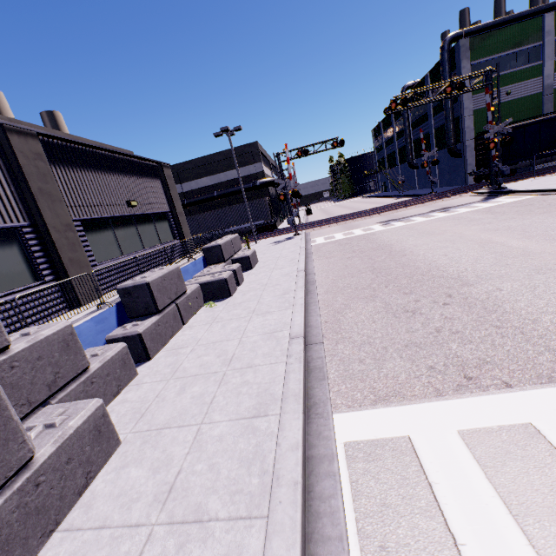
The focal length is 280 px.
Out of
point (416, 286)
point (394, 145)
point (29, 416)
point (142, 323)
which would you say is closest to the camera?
point (29, 416)

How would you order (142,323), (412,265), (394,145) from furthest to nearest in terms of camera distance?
(394,145) > (412,265) > (142,323)

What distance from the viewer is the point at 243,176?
35.4 m

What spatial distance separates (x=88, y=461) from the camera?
145 inches

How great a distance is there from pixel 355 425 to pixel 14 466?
3960mm

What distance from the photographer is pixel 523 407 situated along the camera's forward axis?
355 cm

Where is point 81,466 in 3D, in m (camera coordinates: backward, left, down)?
(-3.58, 2.53, 2.43)

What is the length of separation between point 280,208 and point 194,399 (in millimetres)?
43880

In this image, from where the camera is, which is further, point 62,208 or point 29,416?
point 62,208

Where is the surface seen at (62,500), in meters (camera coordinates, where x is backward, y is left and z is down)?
(-3.27, 2.54, 2.62)

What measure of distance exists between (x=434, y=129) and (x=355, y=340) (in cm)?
4382

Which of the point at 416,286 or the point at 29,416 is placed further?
the point at 416,286

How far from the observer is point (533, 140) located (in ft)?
88.2

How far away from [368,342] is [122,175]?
1158 centimetres

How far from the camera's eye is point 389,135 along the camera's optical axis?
187 ft

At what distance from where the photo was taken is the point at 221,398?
15.6 feet

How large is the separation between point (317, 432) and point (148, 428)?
8.83 feet

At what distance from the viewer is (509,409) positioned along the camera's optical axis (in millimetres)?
3572

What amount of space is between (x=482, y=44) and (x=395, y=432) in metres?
42.1

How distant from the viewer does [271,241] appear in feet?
80.9

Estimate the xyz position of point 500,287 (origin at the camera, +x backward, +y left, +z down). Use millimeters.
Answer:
(-6852, -5492, 225)

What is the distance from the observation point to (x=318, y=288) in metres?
10.0

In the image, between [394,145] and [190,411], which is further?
[394,145]
